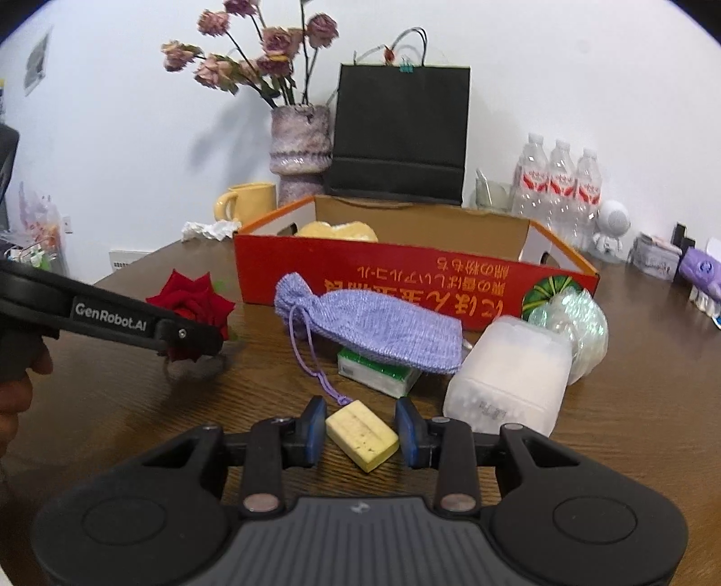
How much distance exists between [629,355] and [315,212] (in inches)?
17.87

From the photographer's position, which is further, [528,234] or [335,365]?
[528,234]

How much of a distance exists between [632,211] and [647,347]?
0.508 metres

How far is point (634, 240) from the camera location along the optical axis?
0.583 m

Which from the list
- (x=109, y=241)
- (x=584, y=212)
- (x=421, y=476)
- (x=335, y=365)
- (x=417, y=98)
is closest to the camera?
(x=421, y=476)

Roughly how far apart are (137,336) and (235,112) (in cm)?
83.5

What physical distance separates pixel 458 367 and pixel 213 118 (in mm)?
912

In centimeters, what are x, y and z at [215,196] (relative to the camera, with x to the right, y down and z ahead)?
(-41.1, -35.5, 82.5)

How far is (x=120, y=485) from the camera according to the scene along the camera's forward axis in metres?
0.051

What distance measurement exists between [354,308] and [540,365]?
0.123m

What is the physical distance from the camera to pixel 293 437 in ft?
0.311

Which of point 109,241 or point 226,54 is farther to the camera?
point 109,241

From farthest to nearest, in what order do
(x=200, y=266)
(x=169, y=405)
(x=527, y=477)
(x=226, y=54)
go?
(x=226, y=54) > (x=200, y=266) > (x=169, y=405) > (x=527, y=477)

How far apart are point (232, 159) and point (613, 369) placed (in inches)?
35.67

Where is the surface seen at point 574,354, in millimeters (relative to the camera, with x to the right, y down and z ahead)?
(145, 21, 195)

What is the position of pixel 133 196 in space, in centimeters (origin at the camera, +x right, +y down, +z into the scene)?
(-78.3, -43.6, 89.0)

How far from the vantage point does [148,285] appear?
36.0 centimetres

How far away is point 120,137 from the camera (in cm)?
79.5

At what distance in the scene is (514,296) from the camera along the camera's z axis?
260mm

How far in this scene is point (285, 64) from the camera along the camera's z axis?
459 millimetres

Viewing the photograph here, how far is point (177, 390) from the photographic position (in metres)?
0.204

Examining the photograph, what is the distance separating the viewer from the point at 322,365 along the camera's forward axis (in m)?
0.237

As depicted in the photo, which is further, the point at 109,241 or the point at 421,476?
the point at 109,241
